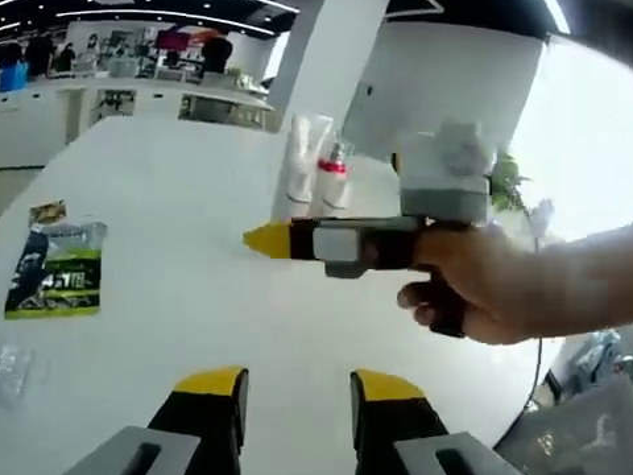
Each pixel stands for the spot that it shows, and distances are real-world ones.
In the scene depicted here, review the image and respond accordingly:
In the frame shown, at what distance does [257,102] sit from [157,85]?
1.00 metres

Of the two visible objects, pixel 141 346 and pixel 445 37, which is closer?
pixel 141 346

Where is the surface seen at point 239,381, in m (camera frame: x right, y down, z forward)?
(-0.028, 0.054, 0.091)

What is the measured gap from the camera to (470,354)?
326mm

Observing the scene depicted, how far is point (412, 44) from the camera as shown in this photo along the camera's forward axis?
8.653 feet

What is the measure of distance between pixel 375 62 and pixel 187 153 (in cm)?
343.9

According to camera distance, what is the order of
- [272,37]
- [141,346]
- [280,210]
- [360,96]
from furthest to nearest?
[272,37] > [360,96] > [280,210] > [141,346]

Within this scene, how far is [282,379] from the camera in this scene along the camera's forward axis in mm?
220

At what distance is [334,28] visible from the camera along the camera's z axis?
2.17m

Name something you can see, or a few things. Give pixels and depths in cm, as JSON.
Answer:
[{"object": "white table", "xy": [160, 217], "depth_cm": 35.8}]

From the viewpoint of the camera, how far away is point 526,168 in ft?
5.99

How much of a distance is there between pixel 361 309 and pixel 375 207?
0.40 metres

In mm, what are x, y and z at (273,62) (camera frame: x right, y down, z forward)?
(-850, -3688, 5006)

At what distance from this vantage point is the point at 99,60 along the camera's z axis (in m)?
2.93

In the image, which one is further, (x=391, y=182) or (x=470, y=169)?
(x=391, y=182)

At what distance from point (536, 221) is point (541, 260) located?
861 millimetres

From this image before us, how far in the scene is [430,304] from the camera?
198 mm

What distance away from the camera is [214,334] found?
0.770 feet
